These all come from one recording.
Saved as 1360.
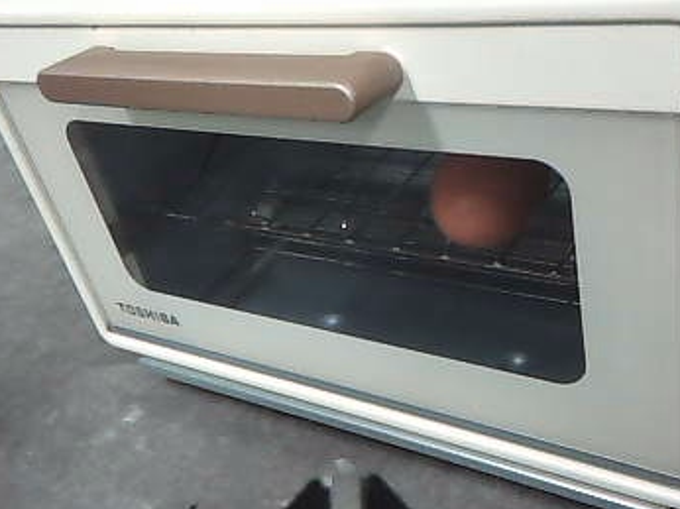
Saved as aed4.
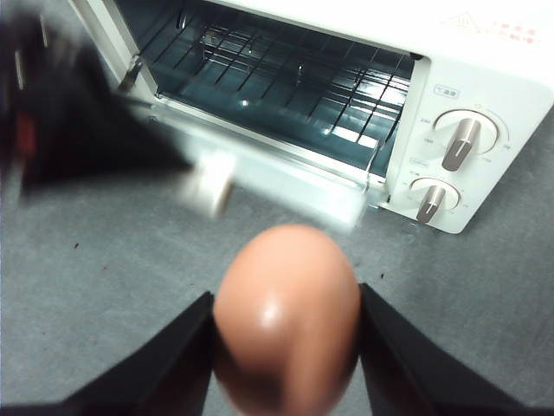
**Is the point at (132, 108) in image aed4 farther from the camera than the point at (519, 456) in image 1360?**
yes

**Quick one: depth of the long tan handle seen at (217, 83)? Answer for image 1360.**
approx. 26.8 cm

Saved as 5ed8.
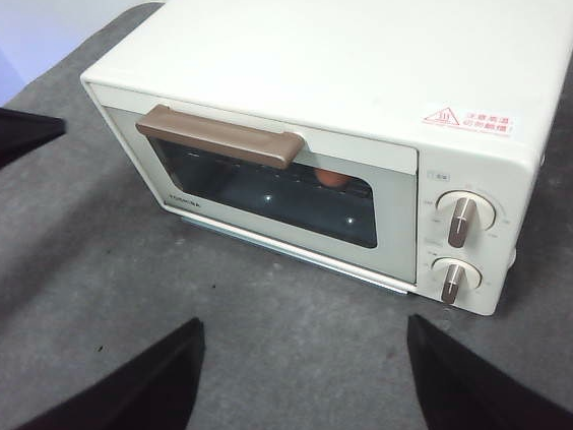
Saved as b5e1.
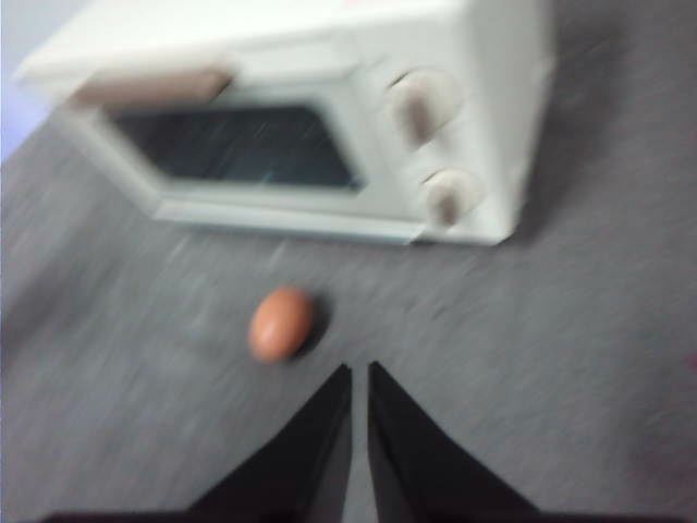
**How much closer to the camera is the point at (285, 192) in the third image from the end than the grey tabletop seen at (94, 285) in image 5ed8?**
10.8 cm

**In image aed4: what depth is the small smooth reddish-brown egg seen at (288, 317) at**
approx. 9.2 cm

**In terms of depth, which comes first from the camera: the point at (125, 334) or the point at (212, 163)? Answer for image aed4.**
the point at (125, 334)

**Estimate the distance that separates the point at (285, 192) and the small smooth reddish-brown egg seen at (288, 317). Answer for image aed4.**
approx. 31.6 cm

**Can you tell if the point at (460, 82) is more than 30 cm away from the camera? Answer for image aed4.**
no

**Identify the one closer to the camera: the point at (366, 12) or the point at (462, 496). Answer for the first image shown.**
the point at (366, 12)

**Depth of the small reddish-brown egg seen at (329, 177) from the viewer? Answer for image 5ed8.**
approx. 35.9 cm

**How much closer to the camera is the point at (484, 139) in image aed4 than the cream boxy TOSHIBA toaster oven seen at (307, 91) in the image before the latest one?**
8.6 cm

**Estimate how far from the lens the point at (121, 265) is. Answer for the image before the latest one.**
approx. 52.4 cm

